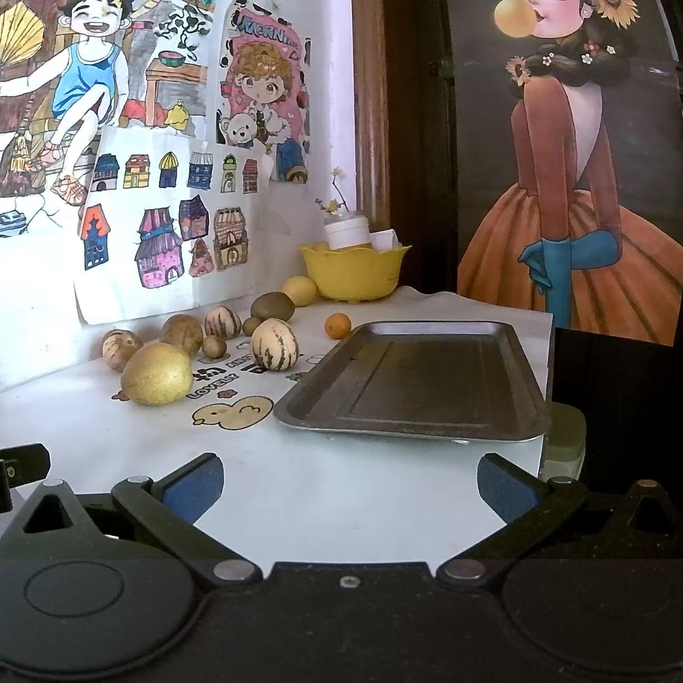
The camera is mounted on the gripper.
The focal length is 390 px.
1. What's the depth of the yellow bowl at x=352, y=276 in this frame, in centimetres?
Depth: 68.6 centimetres.
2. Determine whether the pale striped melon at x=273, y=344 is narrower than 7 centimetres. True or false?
true
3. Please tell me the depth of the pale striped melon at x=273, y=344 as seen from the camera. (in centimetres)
Roughly 39.5 centimetres from the viewpoint.
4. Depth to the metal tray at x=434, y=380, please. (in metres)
The camera is 0.376 metres from the metal tray at x=434, y=380.
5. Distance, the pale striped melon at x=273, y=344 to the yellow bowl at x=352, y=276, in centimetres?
It comes to 33.1 centimetres.
